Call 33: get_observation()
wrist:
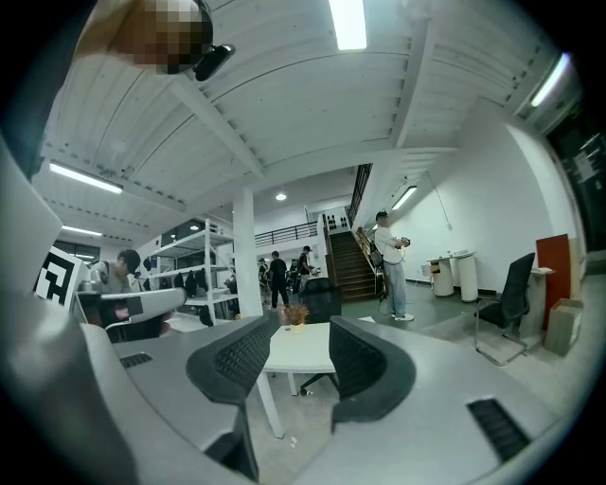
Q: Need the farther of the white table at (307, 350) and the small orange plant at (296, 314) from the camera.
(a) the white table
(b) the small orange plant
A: b
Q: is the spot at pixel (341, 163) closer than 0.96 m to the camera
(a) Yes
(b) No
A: b
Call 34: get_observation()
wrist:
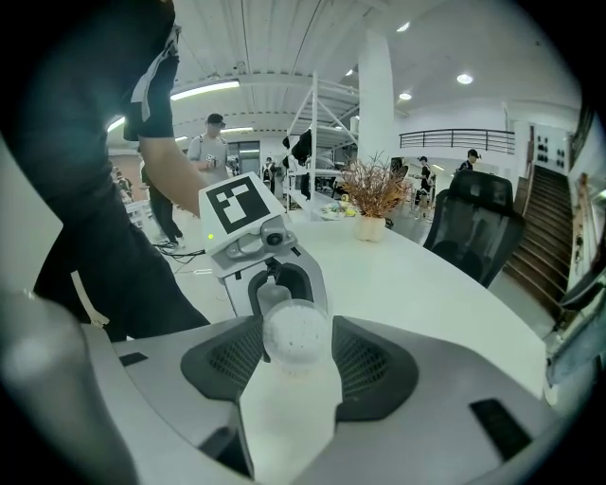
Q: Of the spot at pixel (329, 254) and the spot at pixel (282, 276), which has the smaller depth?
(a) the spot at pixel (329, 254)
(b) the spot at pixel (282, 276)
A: b
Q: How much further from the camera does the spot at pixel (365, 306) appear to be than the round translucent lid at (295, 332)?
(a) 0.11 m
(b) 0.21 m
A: a
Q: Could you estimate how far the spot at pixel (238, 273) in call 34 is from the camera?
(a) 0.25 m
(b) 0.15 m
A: b
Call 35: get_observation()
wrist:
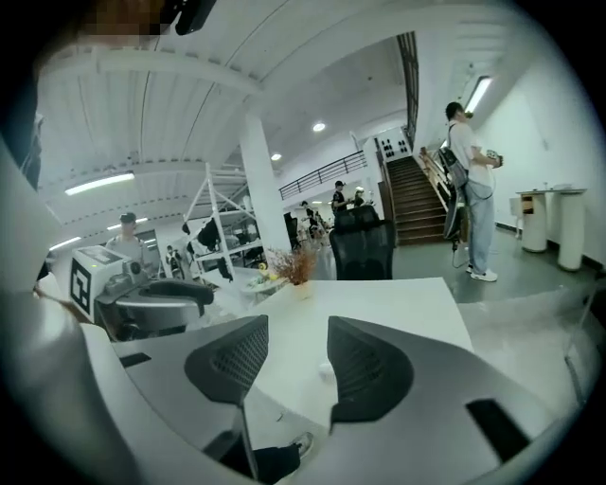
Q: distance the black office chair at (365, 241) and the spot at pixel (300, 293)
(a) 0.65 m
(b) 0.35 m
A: a
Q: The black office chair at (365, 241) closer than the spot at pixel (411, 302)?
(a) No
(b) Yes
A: a
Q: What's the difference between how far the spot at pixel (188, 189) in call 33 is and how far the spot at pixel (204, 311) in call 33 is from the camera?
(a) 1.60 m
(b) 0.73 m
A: b
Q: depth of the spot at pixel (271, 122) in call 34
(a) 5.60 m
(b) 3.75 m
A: b
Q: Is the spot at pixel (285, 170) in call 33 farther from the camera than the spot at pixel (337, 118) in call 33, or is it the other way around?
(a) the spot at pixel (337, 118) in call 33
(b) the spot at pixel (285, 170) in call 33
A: b
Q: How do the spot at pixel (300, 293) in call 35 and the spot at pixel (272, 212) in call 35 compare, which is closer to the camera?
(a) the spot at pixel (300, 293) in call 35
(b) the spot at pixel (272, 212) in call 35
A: a
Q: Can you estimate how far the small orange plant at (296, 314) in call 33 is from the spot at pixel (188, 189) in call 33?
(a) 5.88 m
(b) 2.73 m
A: b
